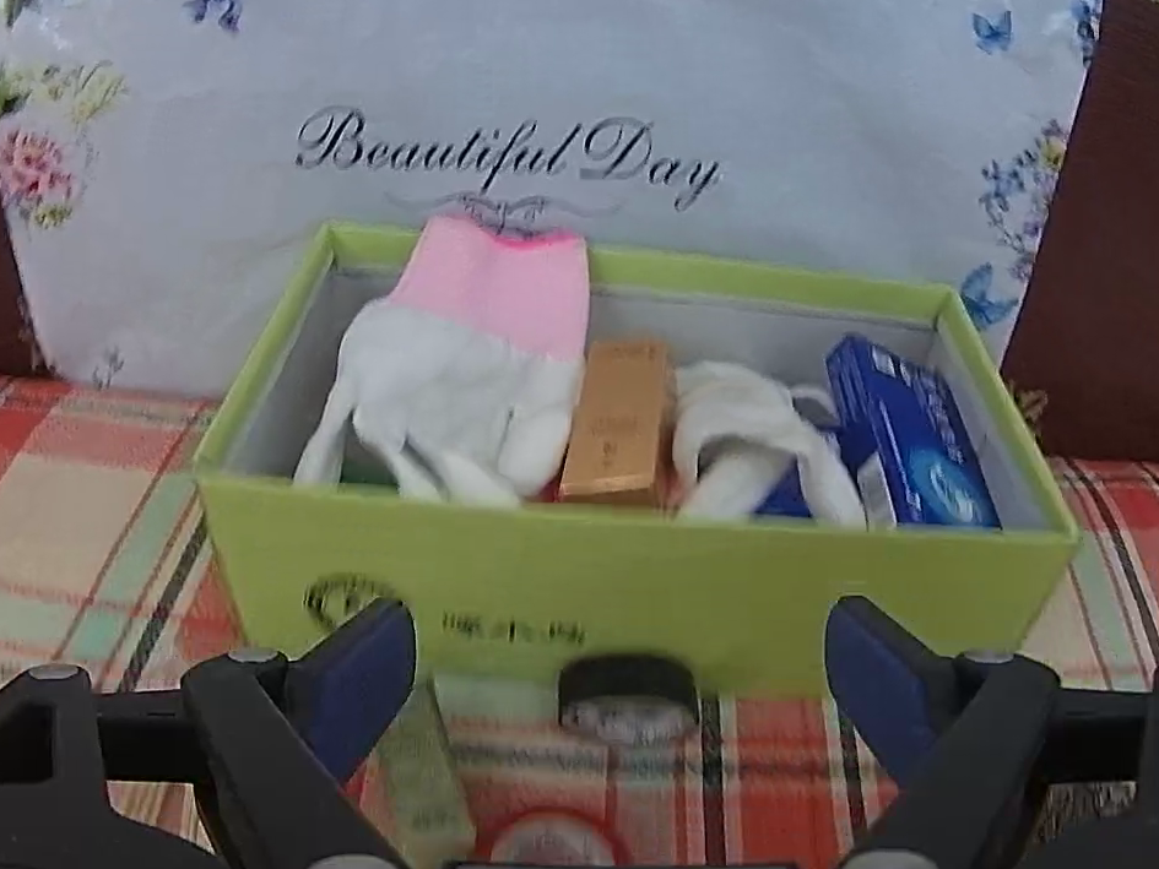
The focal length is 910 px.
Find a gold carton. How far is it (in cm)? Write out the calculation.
Position in the image: (618, 425)
Edge pixels: (573, 418), (673, 427)
Apparent size = √((673 - 573)² + (427 - 418)²) = 100 px
Physical size ≈ 3.6 cm
Depth = focal length × physical size / apparent size = 910 × 3.6 / 100 = 32.8 cm
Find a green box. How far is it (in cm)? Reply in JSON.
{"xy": [632, 579], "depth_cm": 27.1}
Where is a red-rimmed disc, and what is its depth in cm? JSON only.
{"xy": [552, 843], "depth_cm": 24.4}
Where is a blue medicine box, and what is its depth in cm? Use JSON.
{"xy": [914, 439], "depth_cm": 32.9}
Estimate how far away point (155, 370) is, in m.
0.42
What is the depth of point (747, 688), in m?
0.31
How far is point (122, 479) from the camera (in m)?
0.36
